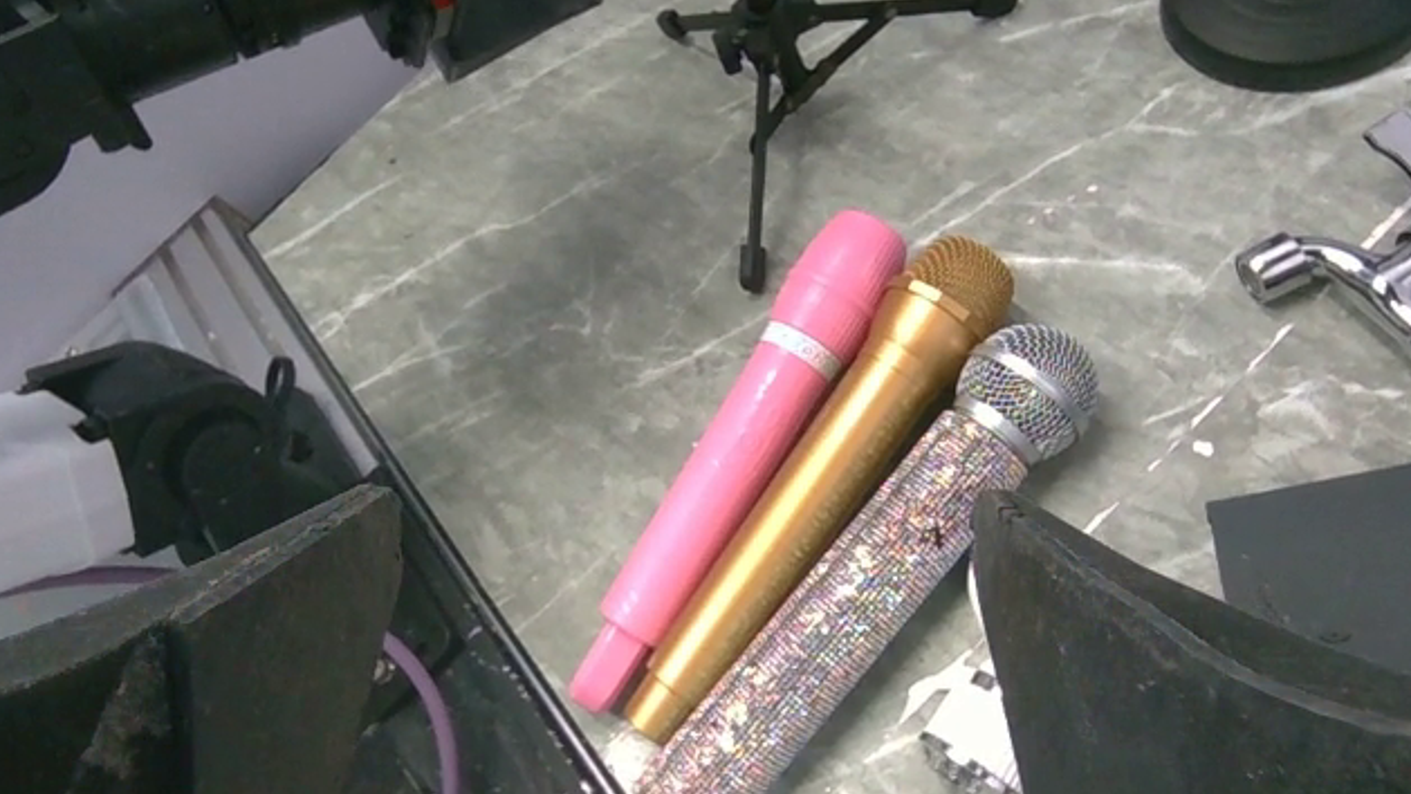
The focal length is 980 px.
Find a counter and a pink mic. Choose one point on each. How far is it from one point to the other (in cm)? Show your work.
Counter: at (490, 279), depth: about 53.7 cm
Pink mic: at (757, 440), depth: about 39.9 cm
Difference in the image plane: about 16.3 cm
Depth difference = 53.7 - 39.9 = 13.8 cm
Straight-line distance = sqrt(difference in the image plane^2 + depth difference^2) = sqrt(16.3^2 + 13.8^2) = 21.4 cm
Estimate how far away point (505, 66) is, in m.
0.61
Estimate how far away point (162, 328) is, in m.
0.62
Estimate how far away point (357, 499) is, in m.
0.14
